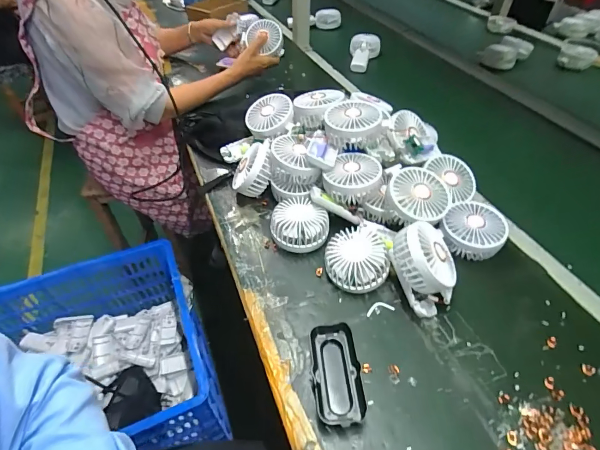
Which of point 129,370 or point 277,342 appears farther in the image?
point 129,370

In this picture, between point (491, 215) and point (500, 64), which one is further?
point (500, 64)

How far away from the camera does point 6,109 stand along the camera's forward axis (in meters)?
1.626

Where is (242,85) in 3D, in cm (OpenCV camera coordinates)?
(-14.2, -34.2, 88.8)

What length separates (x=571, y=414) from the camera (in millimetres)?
380

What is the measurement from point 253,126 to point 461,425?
0.527m

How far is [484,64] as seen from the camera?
99.9cm

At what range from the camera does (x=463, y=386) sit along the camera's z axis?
1.341 feet

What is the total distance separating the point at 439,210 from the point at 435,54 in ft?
2.424

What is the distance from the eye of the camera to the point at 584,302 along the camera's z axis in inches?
18.57

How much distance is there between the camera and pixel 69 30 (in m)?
0.642

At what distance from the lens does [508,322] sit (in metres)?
0.455

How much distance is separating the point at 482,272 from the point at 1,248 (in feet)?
7.011

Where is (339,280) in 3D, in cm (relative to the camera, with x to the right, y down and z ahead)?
(5.4, 7.6, 49.7)

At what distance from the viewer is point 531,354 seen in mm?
429

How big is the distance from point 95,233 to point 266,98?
150.0 cm

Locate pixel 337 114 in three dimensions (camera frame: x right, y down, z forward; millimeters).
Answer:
(59, -175, 573)

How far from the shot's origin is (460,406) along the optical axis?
39.4cm

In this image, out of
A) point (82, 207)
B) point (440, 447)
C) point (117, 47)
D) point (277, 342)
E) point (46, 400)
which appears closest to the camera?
point (46, 400)

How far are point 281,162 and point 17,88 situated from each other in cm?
181.4

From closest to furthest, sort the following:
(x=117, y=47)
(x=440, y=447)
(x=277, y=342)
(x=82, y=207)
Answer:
(x=440, y=447) → (x=277, y=342) → (x=117, y=47) → (x=82, y=207)

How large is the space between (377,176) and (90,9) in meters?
0.569

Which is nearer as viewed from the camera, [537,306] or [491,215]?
[537,306]
